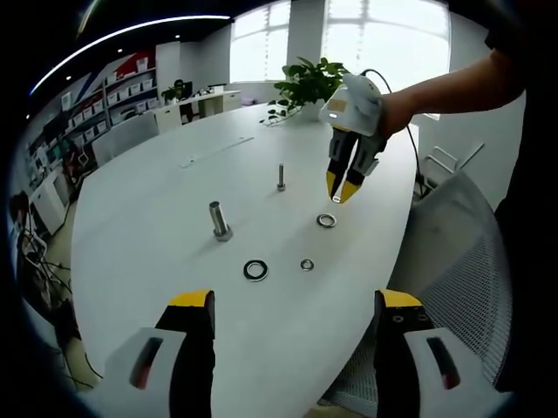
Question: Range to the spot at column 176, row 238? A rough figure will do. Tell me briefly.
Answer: Roughly 280 millimeters.

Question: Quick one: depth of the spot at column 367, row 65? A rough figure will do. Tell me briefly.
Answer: Somewhere near 1744 millimeters.

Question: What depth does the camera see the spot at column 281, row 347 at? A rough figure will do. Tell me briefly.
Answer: Close to 169 millimeters.

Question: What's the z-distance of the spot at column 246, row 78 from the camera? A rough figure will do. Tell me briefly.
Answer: 3016 millimeters, roughly.

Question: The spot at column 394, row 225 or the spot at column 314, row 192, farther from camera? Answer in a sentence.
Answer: That would be the spot at column 314, row 192.

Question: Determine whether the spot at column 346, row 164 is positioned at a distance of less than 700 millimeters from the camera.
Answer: yes

